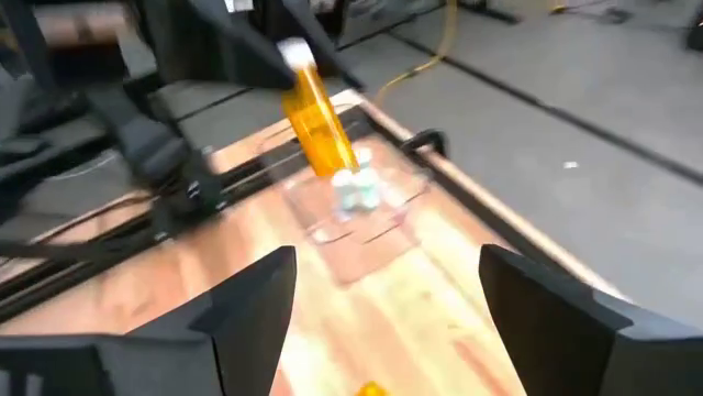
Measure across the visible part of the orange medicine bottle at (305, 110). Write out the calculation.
Actual size ≈ 2.5 cm
Opposite edges: (287, 118), (329, 100)
Apparent size = sqrt((329 - 287)^2 + (118 - 100)^2) = 46 px
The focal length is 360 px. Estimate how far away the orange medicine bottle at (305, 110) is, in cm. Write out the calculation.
Distance from the camera = focal length * actual size / apparent size = 360 * 2.5 / 46 = 19.6 cm
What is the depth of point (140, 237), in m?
0.583
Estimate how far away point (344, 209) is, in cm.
56.5
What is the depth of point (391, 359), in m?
0.396
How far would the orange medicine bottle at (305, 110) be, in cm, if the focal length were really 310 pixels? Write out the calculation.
Distance from the camera = focal length * actual size / apparent size = 310 * 2.5 / 46 = 16.8 cm
